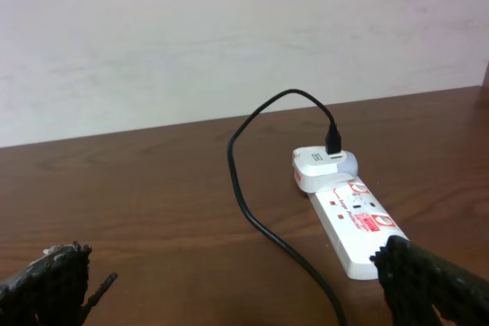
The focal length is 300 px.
L/R offset to the white adapter @ (359, 223) from the tips?

13.3 centimeters to the right.

With 24 centimeters more along my pointing direction, would I still be short of the white adapter @ (359, 223)?

No.

